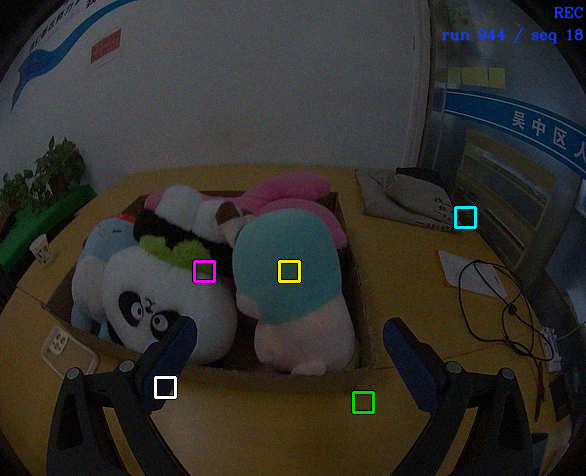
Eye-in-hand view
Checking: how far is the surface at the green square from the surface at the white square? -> 24.2 cm
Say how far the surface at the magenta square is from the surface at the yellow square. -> 8.8 cm
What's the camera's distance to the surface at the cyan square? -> 62.3 cm
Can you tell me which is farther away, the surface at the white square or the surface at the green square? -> the surface at the green square
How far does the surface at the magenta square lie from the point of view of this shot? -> 21.1 cm
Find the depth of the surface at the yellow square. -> 18.7 cm
